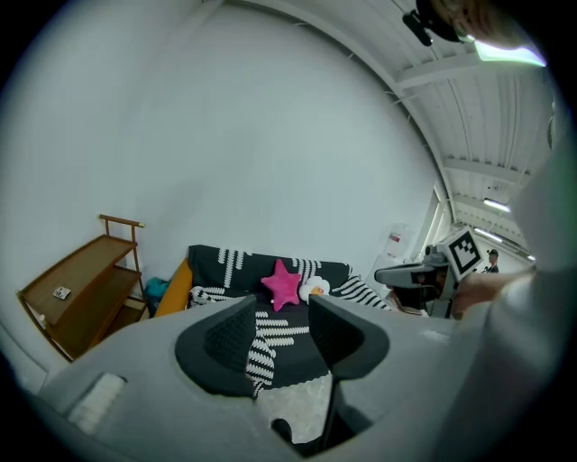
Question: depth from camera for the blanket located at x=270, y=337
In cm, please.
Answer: Its depth is about 65.3cm.

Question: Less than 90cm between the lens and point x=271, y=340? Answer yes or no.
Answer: yes

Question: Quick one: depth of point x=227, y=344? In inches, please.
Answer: I'd say 2.7in.

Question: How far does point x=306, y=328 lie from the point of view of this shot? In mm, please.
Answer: Roughly 790mm.

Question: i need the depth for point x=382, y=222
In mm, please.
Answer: The camera is 1503mm from point x=382, y=222.

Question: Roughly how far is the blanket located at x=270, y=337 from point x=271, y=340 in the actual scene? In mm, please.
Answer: Around 17mm.

